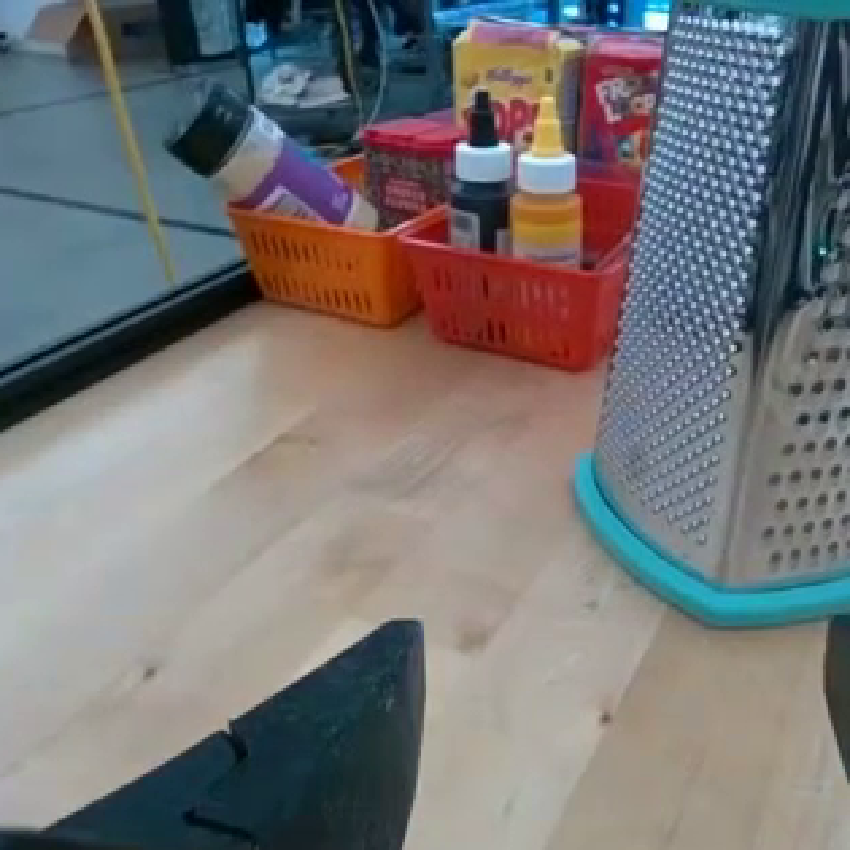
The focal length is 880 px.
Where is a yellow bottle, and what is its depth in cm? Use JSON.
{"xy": [546, 214], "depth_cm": 41.6}
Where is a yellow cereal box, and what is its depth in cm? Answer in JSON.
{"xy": [516, 58], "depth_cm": 54.2}
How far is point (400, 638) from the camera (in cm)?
9.9
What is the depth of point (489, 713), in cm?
25.3
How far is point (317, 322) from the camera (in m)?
0.49
